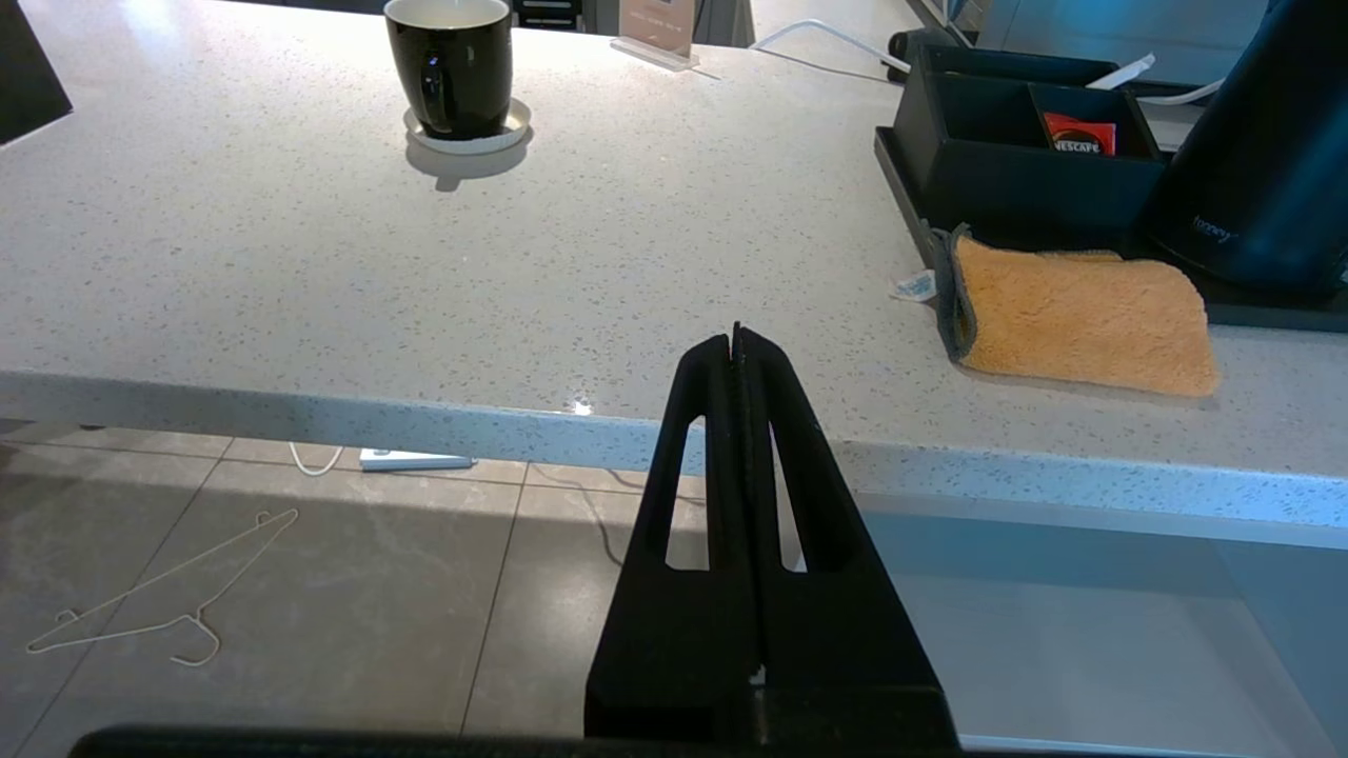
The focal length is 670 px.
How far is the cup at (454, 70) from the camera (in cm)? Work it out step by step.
Actual size ≈ 8.3 cm
Edge pixels: (397, 70), (512, 70)
Size in pixels = 512 − 397 = 115 px
Depth = focal length × actual size / size in pixels = 670 × 8.3 / 115 = 48.4 cm
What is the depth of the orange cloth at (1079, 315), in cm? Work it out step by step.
Actual size ≈ 14.0 cm
Edge pixels: (966, 302), (1206, 331)
Size in pixels = √((1206 − 966)² + (331 − 302)²) = 242 px
Depth = focal length × actual size / size in pixels = 670 × 14.0 / 242 = 38.8 cm
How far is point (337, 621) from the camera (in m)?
1.142
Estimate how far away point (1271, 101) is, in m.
0.415
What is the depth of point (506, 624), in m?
1.154
